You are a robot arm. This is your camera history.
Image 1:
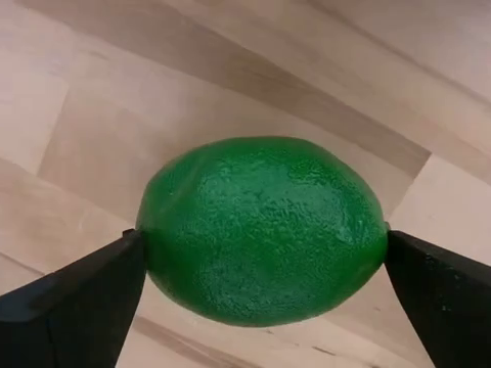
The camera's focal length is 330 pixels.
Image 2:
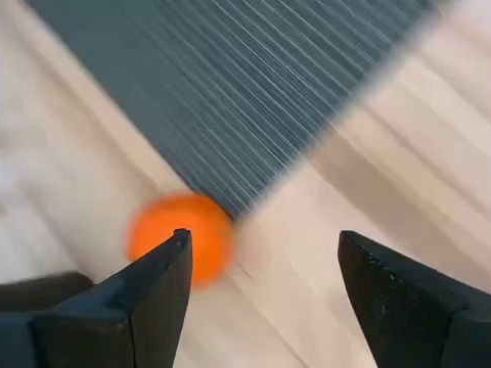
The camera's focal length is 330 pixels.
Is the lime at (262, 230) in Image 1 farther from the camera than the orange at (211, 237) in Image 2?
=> no
